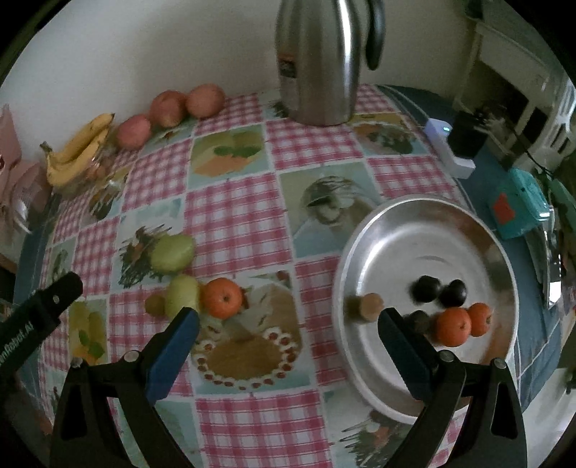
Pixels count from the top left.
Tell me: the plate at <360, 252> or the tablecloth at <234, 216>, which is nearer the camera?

the plate

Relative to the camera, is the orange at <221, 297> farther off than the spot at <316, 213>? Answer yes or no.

no

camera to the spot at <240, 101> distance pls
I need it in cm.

36.2 cm

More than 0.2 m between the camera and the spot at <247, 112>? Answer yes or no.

yes

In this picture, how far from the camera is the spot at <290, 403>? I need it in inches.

6.6 in

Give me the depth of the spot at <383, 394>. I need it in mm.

145 mm

